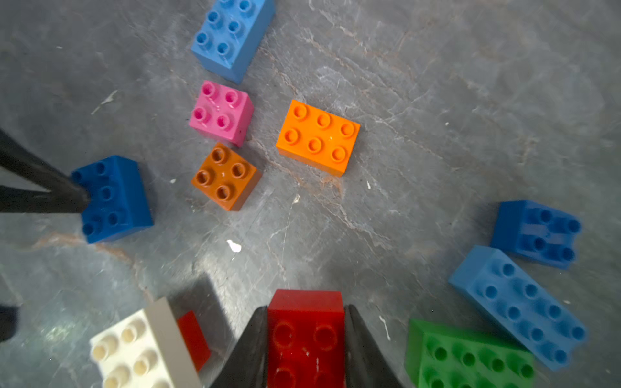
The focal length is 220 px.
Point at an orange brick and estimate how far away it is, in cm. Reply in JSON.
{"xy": [317, 136], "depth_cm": 14.2}
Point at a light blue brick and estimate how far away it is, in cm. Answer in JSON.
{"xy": [232, 33], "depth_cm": 14.6}
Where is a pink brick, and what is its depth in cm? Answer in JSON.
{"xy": [219, 112], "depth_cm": 14.5}
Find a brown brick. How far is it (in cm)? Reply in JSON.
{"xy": [225, 176], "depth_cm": 14.1}
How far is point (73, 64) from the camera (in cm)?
17.2
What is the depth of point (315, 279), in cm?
15.2
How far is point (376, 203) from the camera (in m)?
0.156
